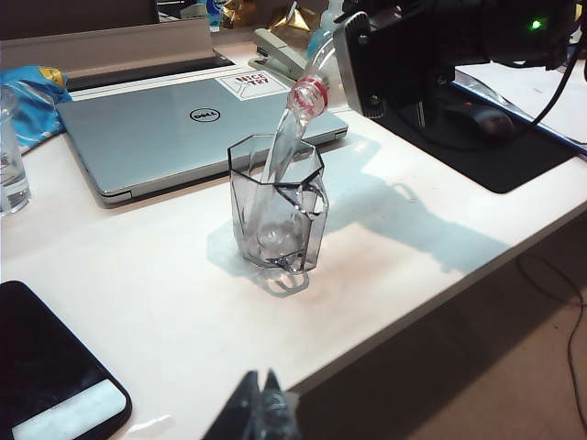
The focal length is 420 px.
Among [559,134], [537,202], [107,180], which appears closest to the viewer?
[107,180]

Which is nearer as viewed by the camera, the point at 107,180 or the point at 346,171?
the point at 107,180

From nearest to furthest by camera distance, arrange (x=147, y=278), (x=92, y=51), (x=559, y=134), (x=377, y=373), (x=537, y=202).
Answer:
(x=147, y=278) → (x=537, y=202) → (x=559, y=134) → (x=92, y=51) → (x=377, y=373)

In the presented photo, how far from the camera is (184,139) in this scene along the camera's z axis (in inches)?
19.92

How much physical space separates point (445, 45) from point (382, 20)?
0.051 meters

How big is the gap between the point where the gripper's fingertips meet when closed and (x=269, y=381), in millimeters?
207

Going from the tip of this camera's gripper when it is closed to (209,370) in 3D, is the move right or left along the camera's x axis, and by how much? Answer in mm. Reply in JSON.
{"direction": "left", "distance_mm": 58}

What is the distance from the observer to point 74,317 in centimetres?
33.1

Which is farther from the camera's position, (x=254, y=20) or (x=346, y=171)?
(x=254, y=20)

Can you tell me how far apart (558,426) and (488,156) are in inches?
35.55

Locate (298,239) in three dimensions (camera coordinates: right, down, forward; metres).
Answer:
(-0.002, 0.015, 0.346)

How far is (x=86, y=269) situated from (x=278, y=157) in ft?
0.643

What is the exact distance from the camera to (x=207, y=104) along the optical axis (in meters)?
0.583

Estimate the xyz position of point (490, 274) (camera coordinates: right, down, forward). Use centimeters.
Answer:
(19.4, 5.5, 43.0)

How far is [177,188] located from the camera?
46.7 cm

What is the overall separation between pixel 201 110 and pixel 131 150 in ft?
0.419

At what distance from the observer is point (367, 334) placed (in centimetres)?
33.9

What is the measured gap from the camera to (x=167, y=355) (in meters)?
0.312

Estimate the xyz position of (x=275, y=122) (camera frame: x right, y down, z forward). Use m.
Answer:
(-0.034, -0.133, 0.558)

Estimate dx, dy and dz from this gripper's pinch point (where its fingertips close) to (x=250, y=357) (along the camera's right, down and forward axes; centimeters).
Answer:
(-2.9, 6.5, 22.1)

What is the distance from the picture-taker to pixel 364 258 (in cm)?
40.4

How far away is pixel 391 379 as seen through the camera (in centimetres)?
115.0

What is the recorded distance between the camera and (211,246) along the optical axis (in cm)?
40.2

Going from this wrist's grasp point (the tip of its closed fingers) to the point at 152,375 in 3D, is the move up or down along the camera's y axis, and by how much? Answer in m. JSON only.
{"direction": "down", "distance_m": 0.073}

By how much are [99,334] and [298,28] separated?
62.3cm

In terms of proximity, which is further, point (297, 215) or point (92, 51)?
point (92, 51)

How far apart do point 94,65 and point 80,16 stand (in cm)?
7.7
